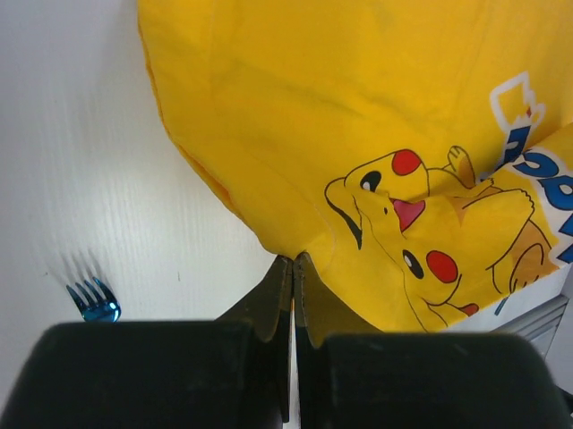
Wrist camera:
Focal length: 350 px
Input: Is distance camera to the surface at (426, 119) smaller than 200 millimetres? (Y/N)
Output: N
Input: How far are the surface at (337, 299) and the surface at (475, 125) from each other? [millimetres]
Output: approx. 352 millimetres
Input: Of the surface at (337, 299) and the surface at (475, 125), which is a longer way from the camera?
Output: the surface at (475, 125)
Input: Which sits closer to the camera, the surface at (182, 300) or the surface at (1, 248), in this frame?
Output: the surface at (1, 248)
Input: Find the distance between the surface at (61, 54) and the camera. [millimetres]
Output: approx. 183 millimetres
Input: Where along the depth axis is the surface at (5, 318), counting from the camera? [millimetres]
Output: approx. 220 millimetres
